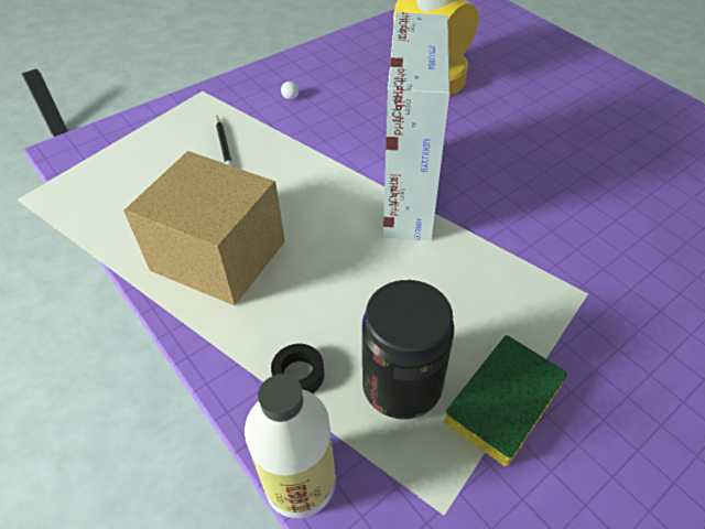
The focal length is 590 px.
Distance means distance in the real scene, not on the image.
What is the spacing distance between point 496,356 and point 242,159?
0.449 metres

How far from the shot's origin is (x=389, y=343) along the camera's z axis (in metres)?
0.483

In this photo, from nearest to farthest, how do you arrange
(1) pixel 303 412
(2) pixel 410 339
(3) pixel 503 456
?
1. (1) pixel 303 412
2. (2) pixel 410 339
3. (3) pixel 503 456

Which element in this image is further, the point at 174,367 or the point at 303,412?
the point at 174,367

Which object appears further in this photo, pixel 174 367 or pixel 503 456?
pixel 174 367

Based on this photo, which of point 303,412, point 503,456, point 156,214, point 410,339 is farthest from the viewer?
point 156,214

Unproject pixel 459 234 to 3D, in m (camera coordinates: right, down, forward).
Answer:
(0.134, -0.038, 0.731)

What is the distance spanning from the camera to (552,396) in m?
0.557

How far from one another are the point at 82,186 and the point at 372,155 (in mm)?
384

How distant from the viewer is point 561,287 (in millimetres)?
674

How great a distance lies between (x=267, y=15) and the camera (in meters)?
2.698

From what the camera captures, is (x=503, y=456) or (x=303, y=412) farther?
(x=503, y=456)

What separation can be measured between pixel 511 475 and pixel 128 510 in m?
1.053

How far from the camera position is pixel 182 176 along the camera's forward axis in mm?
657

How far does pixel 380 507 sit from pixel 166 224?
13.50 inches

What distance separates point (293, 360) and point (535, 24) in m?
0.807

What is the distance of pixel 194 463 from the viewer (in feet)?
4.509

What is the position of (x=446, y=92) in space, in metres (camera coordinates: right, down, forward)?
(0.091, -0.166, 0.564)

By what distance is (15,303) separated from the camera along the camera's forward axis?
5.508 ft

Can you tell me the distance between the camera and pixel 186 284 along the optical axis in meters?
0.683

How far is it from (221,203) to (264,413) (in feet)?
0.937

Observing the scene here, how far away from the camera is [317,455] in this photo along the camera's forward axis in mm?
440

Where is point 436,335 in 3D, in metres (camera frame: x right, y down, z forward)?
(0.070, 0.059, 0.487)
